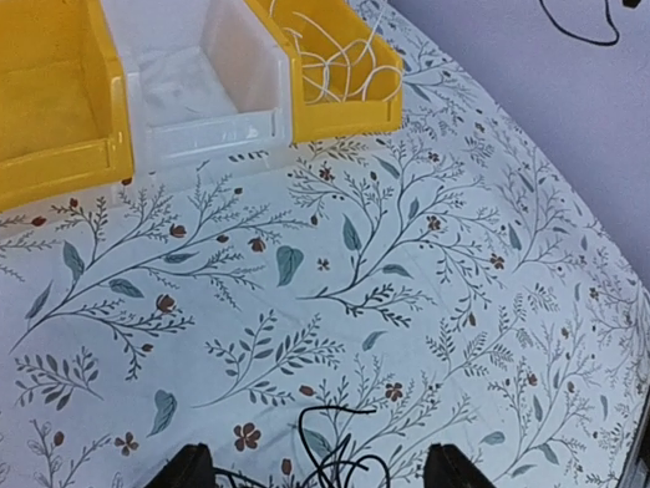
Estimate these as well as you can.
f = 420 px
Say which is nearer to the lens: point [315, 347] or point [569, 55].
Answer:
point [315, 347]
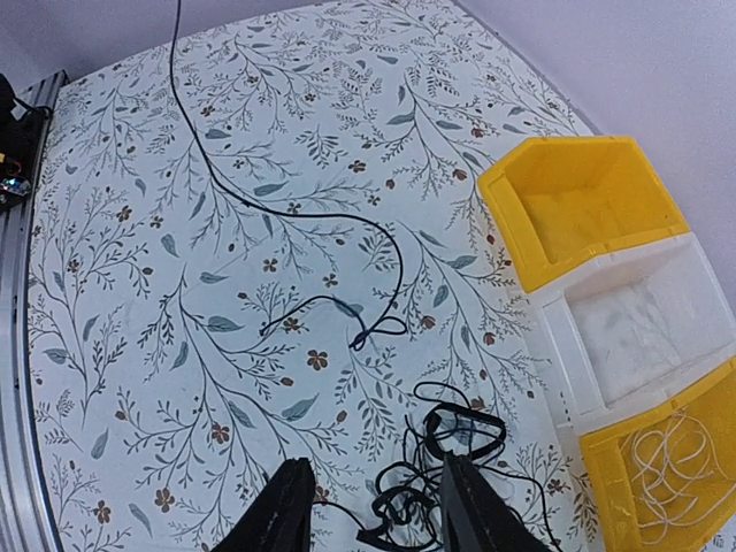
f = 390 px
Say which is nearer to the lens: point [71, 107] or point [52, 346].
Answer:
point [52, 346]
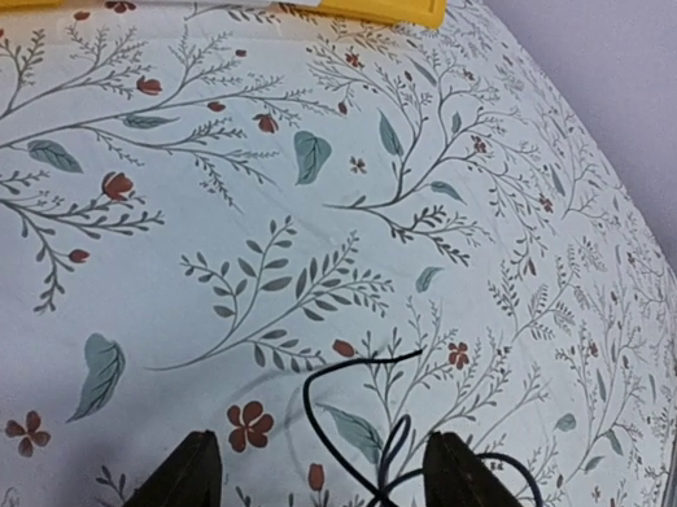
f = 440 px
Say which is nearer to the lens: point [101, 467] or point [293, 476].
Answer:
point [101, 467]
